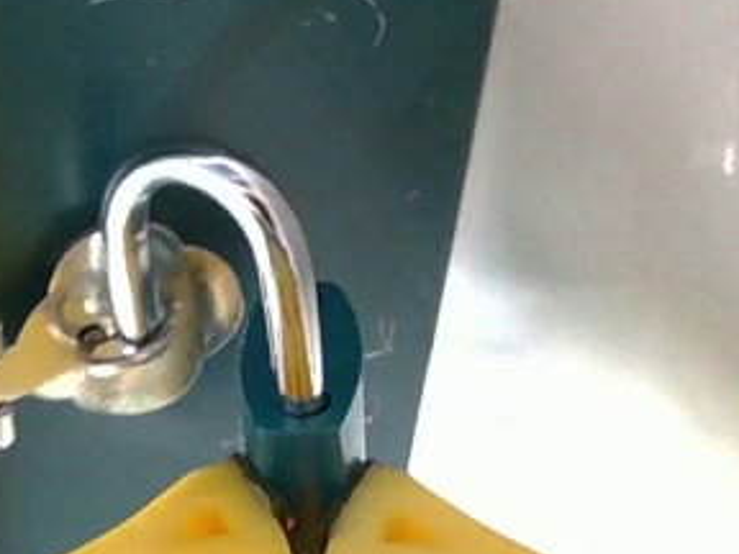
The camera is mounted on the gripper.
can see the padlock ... true
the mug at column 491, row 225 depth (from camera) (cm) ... mug not visible
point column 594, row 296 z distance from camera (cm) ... 11
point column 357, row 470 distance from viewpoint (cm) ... 9
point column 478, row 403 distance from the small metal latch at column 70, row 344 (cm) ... 6
